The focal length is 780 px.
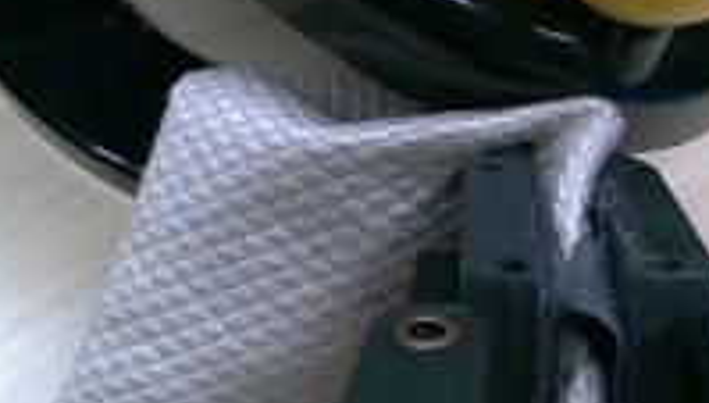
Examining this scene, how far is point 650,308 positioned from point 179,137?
72mm

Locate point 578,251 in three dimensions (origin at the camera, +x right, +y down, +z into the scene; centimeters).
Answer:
(2.7, 0.6, 9.1)

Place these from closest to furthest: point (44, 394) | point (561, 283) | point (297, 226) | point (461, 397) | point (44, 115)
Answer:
1. point (461, 397)
2. point (561, 283)
3. point (297, 226)
4. point (44, 394)
5. point (44, 115)

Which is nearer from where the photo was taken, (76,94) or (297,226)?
(297,226)

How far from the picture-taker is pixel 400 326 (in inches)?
2.92

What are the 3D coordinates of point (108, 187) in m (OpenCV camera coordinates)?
(-0.062, -0.004, 0.212)

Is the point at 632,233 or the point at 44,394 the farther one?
the point at 44,394

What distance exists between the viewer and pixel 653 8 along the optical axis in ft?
0.313

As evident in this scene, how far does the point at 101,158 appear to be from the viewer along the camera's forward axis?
20.7cm

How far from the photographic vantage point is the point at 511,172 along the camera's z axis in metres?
0.098

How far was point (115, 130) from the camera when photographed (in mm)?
209

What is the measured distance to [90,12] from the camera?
22.6 cm

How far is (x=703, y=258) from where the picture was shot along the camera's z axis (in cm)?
7.8

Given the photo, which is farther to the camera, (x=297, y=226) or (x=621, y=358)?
(x=297, y=226)

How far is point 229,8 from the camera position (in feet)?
0.789

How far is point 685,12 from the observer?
9.5 centimetres

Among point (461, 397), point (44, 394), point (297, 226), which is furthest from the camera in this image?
point (44, 394)

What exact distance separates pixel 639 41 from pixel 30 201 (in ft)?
0.527

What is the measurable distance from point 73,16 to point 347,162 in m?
0.145

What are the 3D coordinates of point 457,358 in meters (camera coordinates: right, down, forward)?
(0.009, 0.014, 0.069)

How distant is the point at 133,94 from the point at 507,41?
14.3cm

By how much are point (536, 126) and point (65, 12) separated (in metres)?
0.165

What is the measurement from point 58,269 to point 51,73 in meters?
0.053
